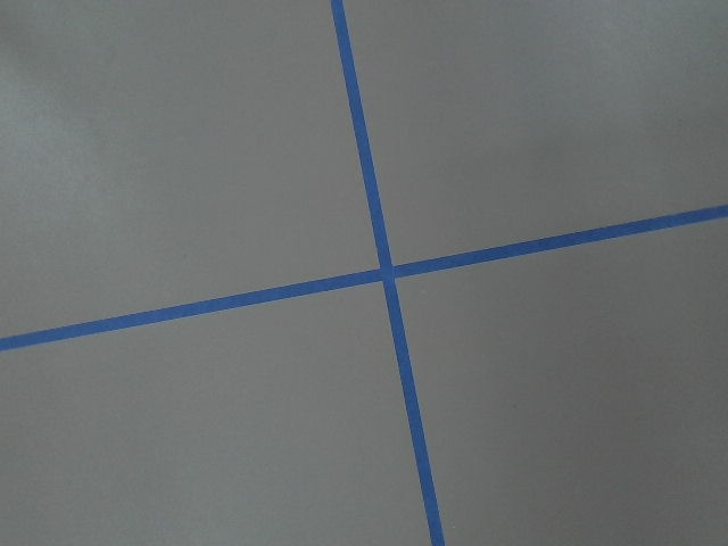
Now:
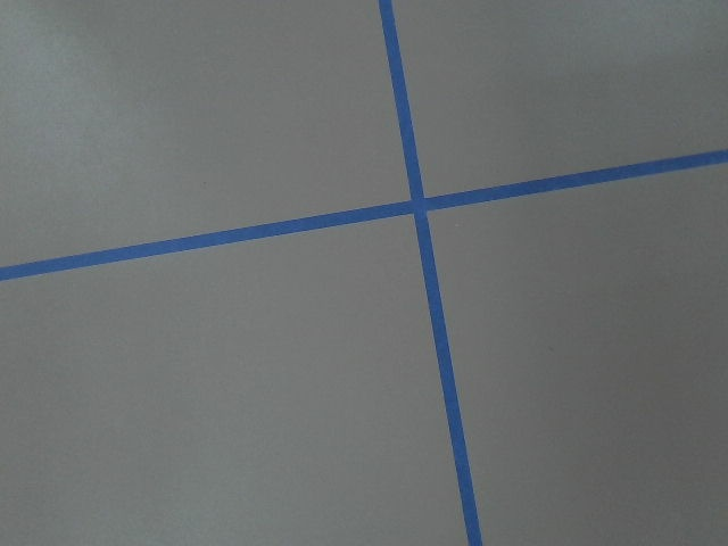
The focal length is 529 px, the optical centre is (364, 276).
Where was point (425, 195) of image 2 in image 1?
[393, 263]
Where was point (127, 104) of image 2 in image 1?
[111, 182]
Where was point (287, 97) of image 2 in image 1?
[261, 173]
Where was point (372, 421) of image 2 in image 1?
[347, 480]
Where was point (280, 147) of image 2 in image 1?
[255, 220]
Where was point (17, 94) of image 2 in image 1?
[6, 175]
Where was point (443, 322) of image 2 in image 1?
[412, 384]
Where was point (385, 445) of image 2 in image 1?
[360, 503]
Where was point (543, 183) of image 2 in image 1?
[504, 250]
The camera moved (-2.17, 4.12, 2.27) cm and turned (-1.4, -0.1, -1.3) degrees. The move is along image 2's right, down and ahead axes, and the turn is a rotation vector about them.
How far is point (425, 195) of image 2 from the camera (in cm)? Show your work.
Match in image 1: (393, 263)
Lens distortion: small
Without the rotation = (393, 263) rotated by (1.4, 0.1, 1.3) degrees = (394, 251)
Disparity in y = 251 − 195 = 56 px
Pixels from centre = 251 − 276 = -25 px
Depth = (focal length × move down − pixels from centre × move ahead) ÷ disparity = (529 × 4.12 − (-25) × 2.27) ÷ 56 = (2179.48 − (-56.75)) ÷ 56 = 2236.23 ÷ 56 = 39.9 cm
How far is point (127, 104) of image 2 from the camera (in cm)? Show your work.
Match in image 1: (111, 182)
Lens distortion: small
Without the rotation = (111, 182) rotated by (1.4, 0.1, 1.3) degrees = (113, 163)
Disparity in y = 163 − 104 = 59 px
Pixels from centre = 163 − 276 = -113 px
Depth = (focal length × move down − pixels from centre × move ahead) ÷ disparity = (529 × 4.12 − (-113) × 2.27) ÷ 59 = (2179.48 − (-256.51)) ÷ 59 = 2435.99 ÷ 59 = 41.3 cm
